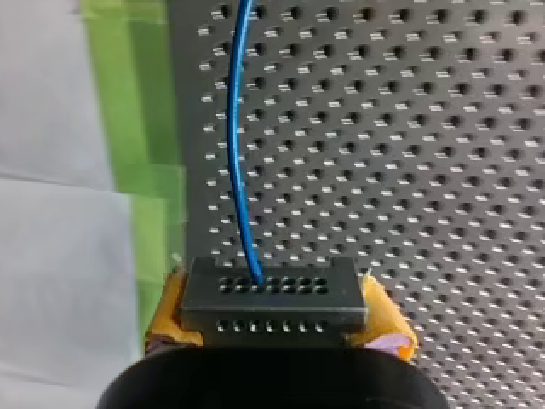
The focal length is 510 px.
Compute the depth of the surface at column 484, row 181 in camera coordinates. Measure in centimetres. Digits only.
33.3
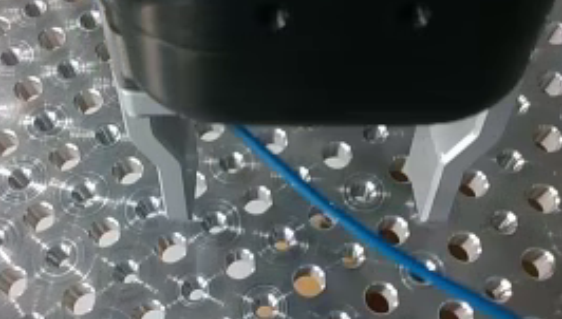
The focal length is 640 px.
Compute the depth of the surface at column 79, row 197 in camera coordinates. Measure in centimetres. Digits only.
18.9
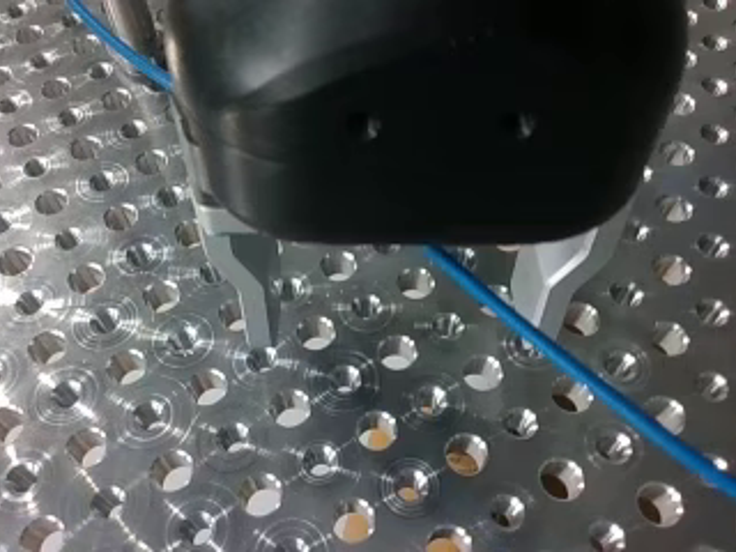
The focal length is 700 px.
Compute the depth of the surface at column 553, row 477 in camera coordinates. Measure in centimetres. Digits only.
15.1
